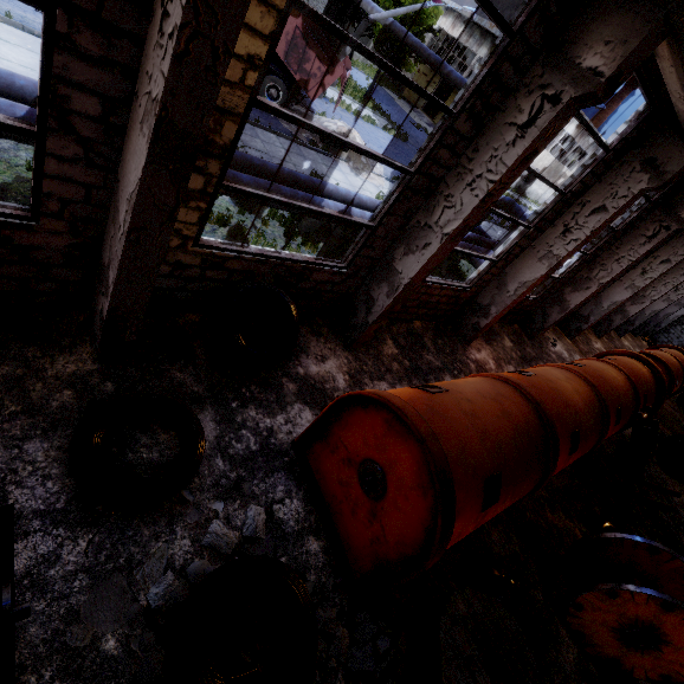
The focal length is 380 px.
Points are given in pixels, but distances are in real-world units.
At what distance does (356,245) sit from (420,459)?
4085 millimetres

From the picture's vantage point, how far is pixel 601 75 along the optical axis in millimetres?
4482

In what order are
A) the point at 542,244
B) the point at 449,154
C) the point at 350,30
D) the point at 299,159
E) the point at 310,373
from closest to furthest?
the point at 449,154
the point at 310,373
the point at 542,244
the point at 299,159
the point at 350,30

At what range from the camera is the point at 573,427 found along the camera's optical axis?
651 centimetres

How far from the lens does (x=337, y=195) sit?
11.1 metres

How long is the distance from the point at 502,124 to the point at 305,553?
6538 millimetres

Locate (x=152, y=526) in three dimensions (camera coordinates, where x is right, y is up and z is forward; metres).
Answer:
(-2.05, -1.99, 4.22)

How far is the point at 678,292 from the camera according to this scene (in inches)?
812

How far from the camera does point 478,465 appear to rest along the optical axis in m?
4.39

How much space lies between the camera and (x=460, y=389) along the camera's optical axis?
5.36 meters

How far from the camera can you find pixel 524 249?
31.2 feet

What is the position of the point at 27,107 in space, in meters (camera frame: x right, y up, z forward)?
(-4.98, 3.73, 6.03)

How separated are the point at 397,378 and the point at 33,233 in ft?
21.1

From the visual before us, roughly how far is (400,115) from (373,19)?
55.7 ft

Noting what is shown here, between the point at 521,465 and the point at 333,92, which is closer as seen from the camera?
the point at 521,465

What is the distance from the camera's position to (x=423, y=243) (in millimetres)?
6534

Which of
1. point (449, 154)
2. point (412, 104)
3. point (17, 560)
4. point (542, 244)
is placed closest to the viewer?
point (17, 560)

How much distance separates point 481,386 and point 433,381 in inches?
126

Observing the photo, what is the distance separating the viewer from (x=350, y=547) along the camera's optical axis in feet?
16.3

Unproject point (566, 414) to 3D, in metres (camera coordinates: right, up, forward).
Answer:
(3.87, -1.25, 6.46)

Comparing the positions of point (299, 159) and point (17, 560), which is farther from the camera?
point (299, 159)

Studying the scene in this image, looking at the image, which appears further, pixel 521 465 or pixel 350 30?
pixel 350 30

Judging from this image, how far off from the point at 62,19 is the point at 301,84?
14694 mm
